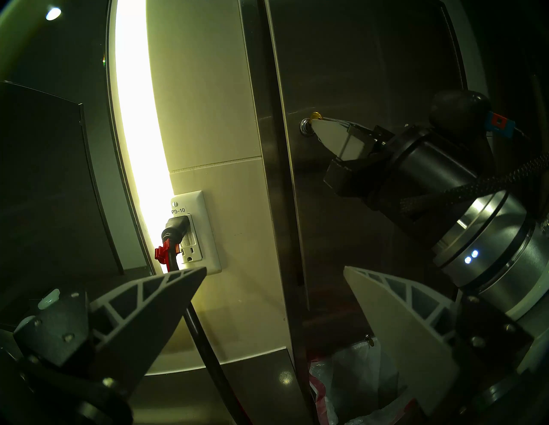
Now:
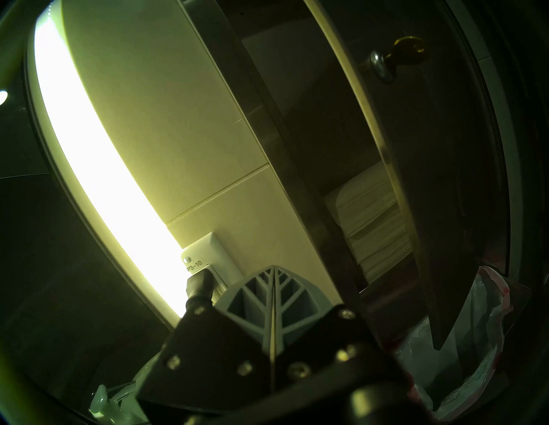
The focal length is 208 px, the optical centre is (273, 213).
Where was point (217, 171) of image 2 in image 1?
[222, 148]
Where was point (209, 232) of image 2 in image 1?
[199, 190]
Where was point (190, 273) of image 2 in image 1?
[173, 214]
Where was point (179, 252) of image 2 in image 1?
[171, 196]
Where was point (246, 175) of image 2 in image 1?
[242, 159]
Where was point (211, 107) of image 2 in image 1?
[235, 101]
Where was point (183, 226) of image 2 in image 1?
[181, 178]
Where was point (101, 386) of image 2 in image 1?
[56, 290]
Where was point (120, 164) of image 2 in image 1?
[153, 115]
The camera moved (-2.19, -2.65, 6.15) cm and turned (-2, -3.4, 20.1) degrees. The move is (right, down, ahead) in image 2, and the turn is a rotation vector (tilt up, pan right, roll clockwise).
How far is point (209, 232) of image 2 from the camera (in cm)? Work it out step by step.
Match in image 1: (199, 190)
Lens distortion: small
Without the rotation = (199, 190) rotated by (2, 3.4, -20.1) degrees = (208, 208)
Parallax in y = 208 − 232 = -24 px
Pixels from centre = 208 − 213 = -5 px
Depth = (focal length × move down − pixels from centre × move ahead) ÷ parallax = (208 × (-2.65) − (-5) × 6.15) ÷ (-24) = (-551.2 − (-30.75)) ÷ (-24) = -520.45 ÷ (-24) = 21.7 cm
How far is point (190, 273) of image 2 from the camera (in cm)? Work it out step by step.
Match in image 1: (173, 214)
Lens distortion: small
Without the rotation = (173, 214) rotated by (2, 3.4, -20.1) degrees = (193, 238)
Parallax in y = 238 − 273 = -35 px
Pixels from centre = 238 − 213 = 25 px
Depth = (focal length × move down − pixels from centre × move ahead) ÷ parallax = (208 × (-2.65) − 25 × 6.15) ÷ (-35) = (-551.2 − 153.75) ÷ (-35) = -704.95 ÷ (-35) = 20.1 cm
